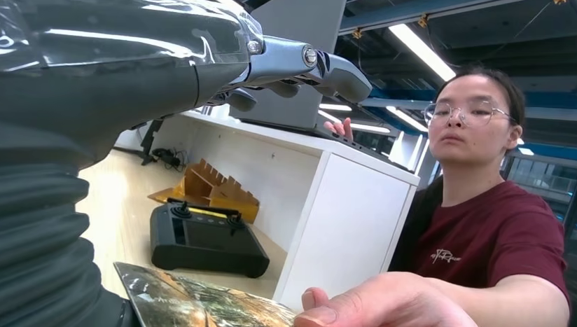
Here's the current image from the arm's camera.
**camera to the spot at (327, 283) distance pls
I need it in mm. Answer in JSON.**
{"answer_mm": 428}

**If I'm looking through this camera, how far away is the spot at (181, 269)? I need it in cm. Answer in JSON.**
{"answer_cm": 43.4}

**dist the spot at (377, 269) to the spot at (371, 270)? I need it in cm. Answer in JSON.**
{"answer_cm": 1.2}

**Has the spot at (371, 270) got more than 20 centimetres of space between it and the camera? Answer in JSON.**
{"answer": true}

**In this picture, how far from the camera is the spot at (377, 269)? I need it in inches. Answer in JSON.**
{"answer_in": 18.9}

